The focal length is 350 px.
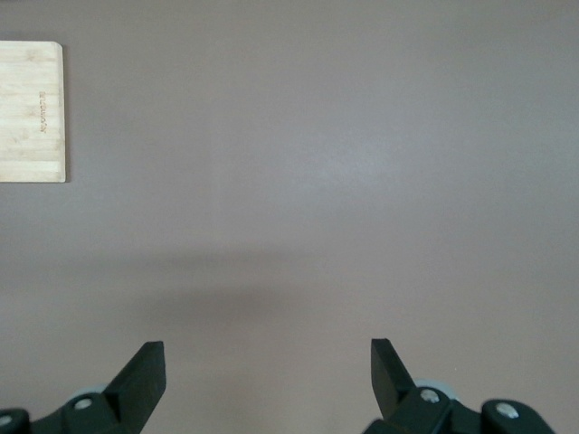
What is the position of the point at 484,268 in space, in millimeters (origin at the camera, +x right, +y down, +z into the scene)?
(346, 91, 625)

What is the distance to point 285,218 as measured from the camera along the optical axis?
0.624 metres

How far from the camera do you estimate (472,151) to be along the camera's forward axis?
614mm

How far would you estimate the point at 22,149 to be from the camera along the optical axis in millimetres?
607

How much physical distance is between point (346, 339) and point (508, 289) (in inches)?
12.10

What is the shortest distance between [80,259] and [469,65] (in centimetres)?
77.5

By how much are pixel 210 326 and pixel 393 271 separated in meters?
0.345

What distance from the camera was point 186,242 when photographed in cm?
62.7

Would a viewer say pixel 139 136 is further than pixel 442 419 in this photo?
Yes

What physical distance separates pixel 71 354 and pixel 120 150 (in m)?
0.388

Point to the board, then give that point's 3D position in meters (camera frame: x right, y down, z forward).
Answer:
(32, 114), at (-0.452, -0.181, 0.603)

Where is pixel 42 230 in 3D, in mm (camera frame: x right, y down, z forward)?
(-451, 21, 628)

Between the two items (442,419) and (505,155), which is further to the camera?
(505,155)

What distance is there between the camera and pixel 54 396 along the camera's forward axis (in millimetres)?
646

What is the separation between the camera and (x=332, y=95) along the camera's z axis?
24.06 inches

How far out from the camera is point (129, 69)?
61.2 cm

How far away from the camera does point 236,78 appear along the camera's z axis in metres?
0.611

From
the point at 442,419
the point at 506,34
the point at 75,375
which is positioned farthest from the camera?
the point at 75,375
